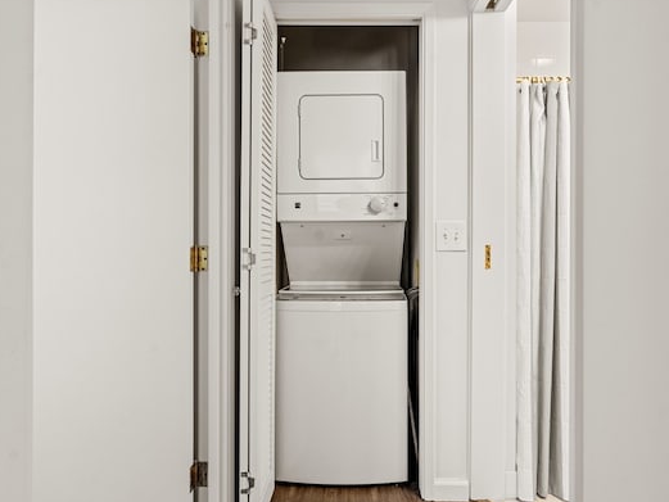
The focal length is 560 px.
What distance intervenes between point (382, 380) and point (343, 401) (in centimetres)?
19

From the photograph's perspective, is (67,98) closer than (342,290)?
Yes

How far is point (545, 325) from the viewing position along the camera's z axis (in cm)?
235

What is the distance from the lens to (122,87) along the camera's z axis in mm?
1630

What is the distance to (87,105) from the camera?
1.64 metres

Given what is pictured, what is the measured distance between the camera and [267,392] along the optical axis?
85.4 inches

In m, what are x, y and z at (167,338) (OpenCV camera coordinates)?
(-0.49, 0.26, 1.67)

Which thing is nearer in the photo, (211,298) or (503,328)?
(211,298)

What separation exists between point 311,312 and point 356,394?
0.40 meters

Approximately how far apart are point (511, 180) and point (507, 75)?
1.44ft

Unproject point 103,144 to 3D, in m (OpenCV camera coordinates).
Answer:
(-0.66, -0.31, 1.63)

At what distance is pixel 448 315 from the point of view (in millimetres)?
2323

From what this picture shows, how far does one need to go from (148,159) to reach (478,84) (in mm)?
1372

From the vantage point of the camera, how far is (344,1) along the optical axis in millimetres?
2354

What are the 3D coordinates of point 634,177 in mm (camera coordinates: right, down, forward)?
(441, -107, 796)

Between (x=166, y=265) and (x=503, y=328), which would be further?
(x=503, y=328)

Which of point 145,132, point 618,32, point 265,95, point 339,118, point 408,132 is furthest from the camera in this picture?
point 408,132

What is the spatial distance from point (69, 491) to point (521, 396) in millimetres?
1720

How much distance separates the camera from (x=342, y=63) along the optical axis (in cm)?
305

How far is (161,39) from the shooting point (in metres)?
1.65

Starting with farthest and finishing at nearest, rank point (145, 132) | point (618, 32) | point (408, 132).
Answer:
point (408, 132), point (145, 132), point (618, 32)

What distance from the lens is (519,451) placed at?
2355mm

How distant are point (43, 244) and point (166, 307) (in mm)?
399
